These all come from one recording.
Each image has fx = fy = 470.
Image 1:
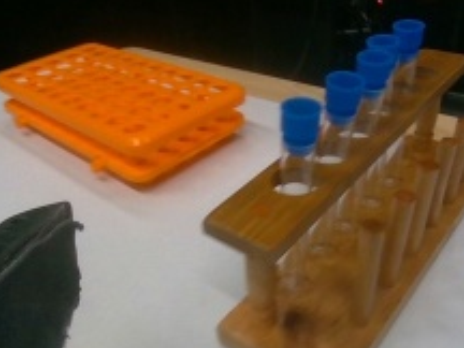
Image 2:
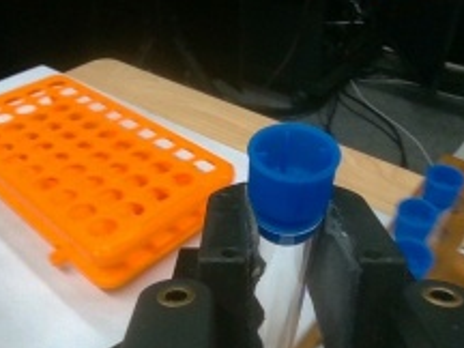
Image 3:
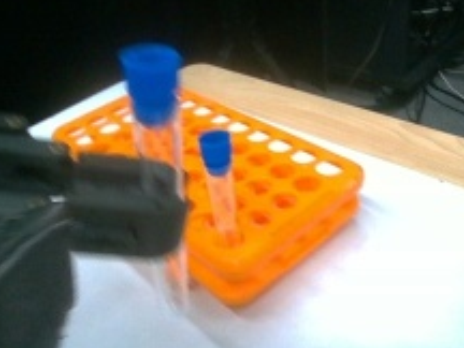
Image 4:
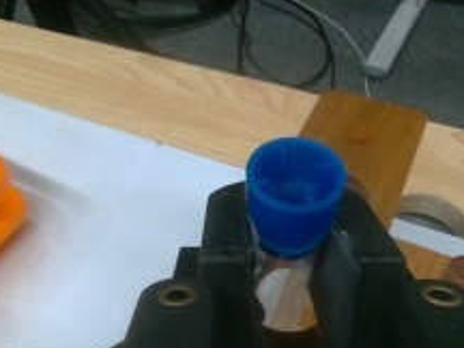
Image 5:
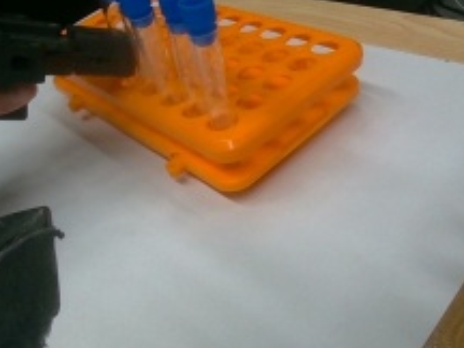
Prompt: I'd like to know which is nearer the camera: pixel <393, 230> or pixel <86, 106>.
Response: Pixel <393, 230>

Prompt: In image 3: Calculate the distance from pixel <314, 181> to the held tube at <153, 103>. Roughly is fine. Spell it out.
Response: Nineteen centimetres

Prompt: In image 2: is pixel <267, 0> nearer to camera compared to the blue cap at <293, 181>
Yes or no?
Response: No

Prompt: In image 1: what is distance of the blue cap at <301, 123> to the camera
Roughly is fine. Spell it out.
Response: Eighteen centimetres

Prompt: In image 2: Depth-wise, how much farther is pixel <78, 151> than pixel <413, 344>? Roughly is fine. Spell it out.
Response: Thirty centimetres

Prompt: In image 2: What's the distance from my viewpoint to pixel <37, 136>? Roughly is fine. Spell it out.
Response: Thirty-eight centimetres

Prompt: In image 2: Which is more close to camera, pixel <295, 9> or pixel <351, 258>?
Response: Pixel <351, 258>

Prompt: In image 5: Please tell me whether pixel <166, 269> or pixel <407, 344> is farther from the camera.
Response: Pixel <166, 269>

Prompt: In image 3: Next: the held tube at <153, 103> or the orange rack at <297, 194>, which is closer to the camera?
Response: The held tube

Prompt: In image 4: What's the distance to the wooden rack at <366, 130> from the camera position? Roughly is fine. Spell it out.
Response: Fifteen centimetres

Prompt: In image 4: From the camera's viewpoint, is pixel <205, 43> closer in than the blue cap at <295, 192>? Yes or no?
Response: No

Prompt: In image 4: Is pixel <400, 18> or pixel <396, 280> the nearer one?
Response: Pixel <396, 280>

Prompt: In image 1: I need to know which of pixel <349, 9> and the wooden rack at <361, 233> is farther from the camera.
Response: Pixel <349, 9>

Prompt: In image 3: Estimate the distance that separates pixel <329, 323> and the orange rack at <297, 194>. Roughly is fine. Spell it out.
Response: Eight centimetres

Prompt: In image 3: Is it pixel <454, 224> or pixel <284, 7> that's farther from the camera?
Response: Pixel <284, 7>

